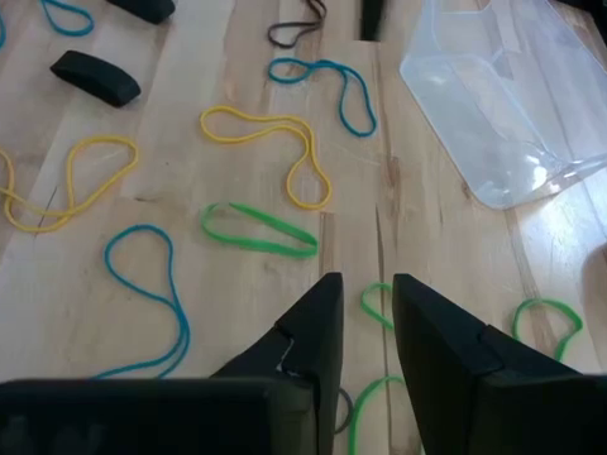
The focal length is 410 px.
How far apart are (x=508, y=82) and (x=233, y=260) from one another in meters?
0.362

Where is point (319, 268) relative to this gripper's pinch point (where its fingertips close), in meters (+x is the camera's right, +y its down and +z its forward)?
(-0.009, 0.009, 0.167)

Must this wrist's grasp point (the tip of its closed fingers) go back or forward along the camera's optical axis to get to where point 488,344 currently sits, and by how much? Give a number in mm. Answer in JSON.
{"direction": "back", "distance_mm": 42}

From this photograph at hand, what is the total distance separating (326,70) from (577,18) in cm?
43.3

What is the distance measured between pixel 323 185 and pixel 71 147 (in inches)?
6.60

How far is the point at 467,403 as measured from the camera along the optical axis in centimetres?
6.3

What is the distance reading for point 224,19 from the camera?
366 millimetres

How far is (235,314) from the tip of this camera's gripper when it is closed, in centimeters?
15.7

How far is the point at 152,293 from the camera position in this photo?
24.4cm

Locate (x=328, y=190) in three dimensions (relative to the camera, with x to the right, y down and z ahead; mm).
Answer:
(19, -28, 305)

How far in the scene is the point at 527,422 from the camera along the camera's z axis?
1.87 inches

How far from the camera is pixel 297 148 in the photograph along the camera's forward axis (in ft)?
1.044

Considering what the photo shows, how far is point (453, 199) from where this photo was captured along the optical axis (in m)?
0.332

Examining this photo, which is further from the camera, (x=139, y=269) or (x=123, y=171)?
(x=123, y=171)

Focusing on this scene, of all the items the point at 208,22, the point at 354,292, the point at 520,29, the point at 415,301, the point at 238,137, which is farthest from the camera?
the point at 520,29

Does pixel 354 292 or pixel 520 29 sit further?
pixel 520 29

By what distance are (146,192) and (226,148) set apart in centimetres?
6.5

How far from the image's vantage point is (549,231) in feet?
1.116

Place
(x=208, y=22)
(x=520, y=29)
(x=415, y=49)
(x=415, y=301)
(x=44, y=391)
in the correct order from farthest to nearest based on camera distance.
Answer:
1. (x=520, y=29)
2. (x=415, y=49)
3. (x=208, y=22)
4. (x=415, y=301)
5. (x=44, y=391)

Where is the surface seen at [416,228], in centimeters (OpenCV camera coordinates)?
(8.7, 0.0, 31.0)

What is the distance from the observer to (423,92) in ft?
1.260

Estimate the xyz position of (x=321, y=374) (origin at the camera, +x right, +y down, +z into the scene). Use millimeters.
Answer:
(3, 21, 59)

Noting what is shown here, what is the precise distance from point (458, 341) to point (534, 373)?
0.013 m

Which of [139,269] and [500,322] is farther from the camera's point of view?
[500,322]

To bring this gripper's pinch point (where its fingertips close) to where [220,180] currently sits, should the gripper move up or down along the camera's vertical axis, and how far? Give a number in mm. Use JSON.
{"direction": "up", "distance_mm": 51}

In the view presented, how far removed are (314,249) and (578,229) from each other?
0.252 meters

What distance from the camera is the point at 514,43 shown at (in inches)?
18.50
